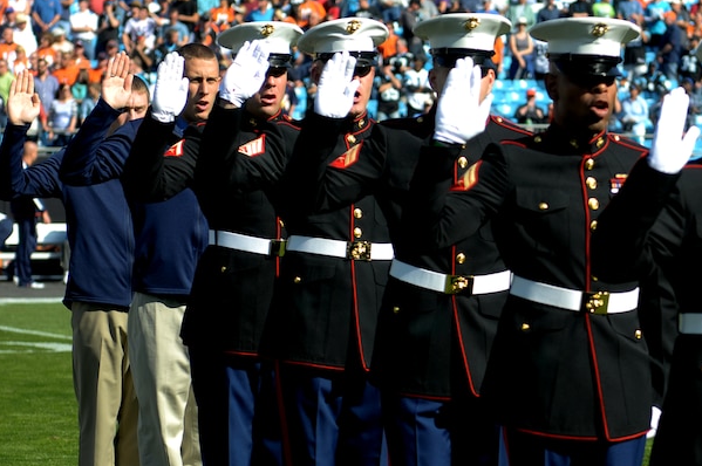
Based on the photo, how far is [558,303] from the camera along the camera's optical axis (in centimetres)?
567

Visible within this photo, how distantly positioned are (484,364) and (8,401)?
8939 mm

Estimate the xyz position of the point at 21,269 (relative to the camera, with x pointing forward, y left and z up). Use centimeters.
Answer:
(2790, 459, -52)

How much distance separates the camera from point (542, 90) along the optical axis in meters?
31.1

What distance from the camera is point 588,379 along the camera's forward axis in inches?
220

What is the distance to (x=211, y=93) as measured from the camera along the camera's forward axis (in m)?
7.99

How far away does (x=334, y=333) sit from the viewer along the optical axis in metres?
7.22

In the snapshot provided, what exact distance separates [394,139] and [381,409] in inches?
38.0

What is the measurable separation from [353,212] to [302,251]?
0.78 feet

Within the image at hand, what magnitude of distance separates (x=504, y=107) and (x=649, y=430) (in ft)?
81.6

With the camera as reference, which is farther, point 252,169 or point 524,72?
point 524,72

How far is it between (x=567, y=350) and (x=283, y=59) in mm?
2178

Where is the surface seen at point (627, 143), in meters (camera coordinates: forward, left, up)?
(5.83, -0.82, 0.26)

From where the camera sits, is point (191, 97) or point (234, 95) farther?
point (191, 97)

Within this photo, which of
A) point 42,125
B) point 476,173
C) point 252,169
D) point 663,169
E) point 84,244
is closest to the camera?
point 663,169

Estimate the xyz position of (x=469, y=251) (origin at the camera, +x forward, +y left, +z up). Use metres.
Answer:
(6.48, -0.39, -0.06)

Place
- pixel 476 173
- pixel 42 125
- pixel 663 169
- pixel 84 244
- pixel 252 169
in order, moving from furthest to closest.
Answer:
1. pixel 42 125
2. pixel 84 244
3. pixel 252 169
4. pixel 476 173
5. pixel 663 169

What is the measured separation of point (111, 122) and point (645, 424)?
303 centimetres

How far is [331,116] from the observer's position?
6.20m

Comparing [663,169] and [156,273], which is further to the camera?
[156,273]

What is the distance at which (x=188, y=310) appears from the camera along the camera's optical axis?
7.85 m

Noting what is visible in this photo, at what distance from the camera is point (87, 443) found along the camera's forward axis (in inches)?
351

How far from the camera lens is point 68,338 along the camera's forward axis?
20.1m
